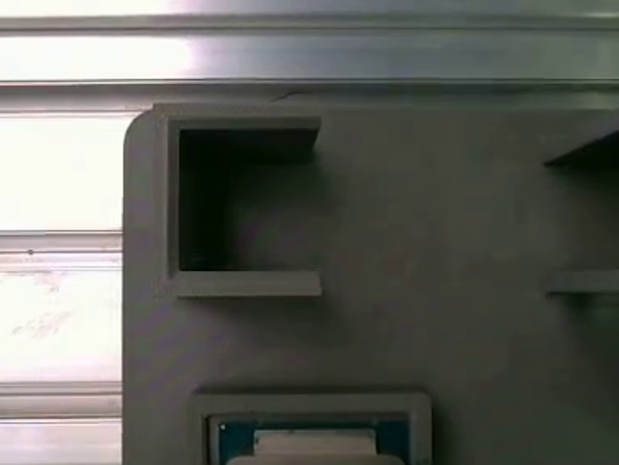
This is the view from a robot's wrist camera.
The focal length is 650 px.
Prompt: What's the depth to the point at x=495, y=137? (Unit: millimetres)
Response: approximately 172 mm

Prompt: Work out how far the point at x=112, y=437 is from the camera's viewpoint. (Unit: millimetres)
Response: approximately 167 mm

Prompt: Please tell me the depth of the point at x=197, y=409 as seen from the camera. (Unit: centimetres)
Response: approximately 15.1 cm

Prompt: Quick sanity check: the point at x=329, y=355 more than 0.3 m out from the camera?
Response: no

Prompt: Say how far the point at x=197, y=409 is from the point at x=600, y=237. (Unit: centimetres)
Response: approximately 11.1 cm

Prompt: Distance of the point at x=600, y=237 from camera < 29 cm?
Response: yes

